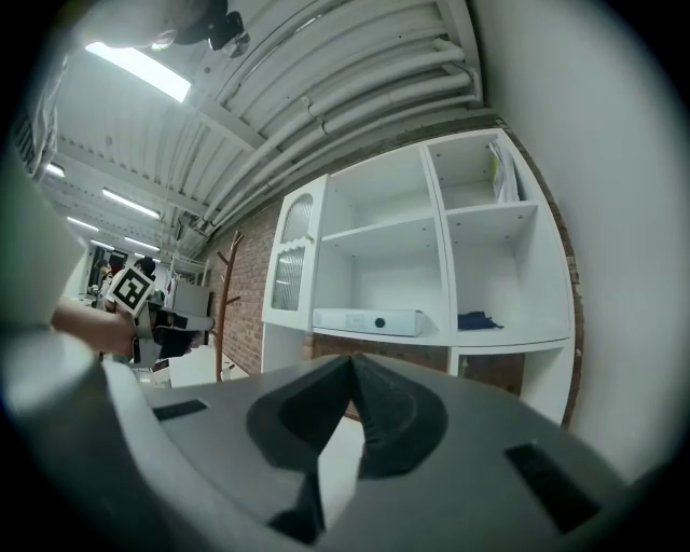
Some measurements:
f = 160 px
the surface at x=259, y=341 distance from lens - 118.1cm
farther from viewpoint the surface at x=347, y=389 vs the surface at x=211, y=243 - the surface at x=211, y=243
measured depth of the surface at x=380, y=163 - 56.7cm
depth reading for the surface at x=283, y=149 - 146.4cm
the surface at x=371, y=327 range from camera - 40.3cm
